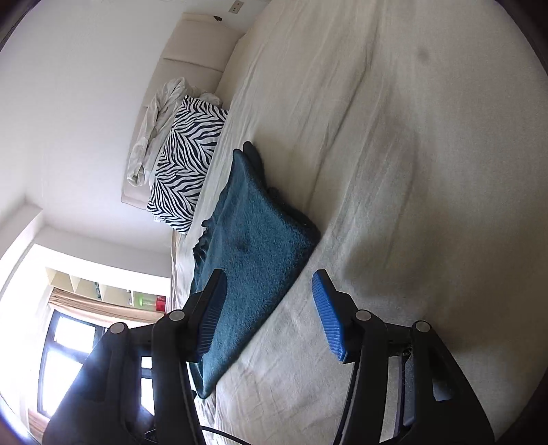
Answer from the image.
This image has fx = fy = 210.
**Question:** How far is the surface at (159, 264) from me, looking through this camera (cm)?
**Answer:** 213.5cm.

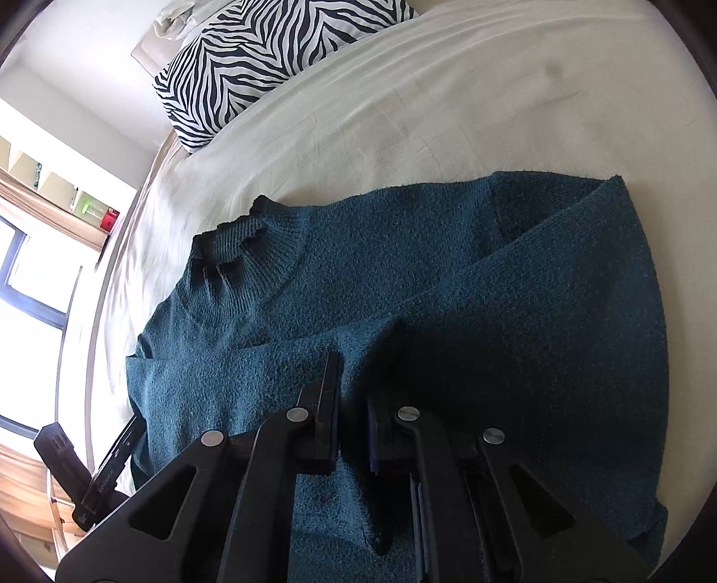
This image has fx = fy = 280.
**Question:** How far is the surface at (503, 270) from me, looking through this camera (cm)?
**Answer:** 9.8cm.

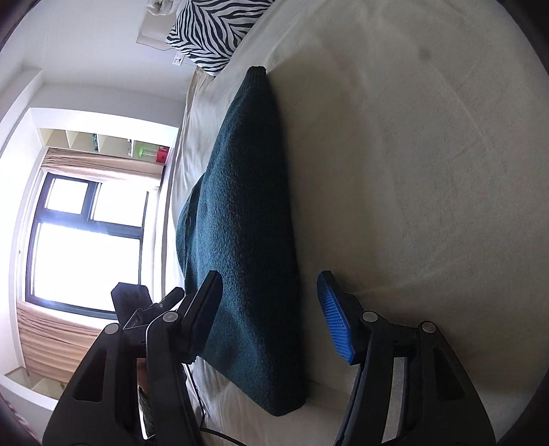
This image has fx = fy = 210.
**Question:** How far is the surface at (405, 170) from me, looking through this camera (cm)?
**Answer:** 7.6cm.

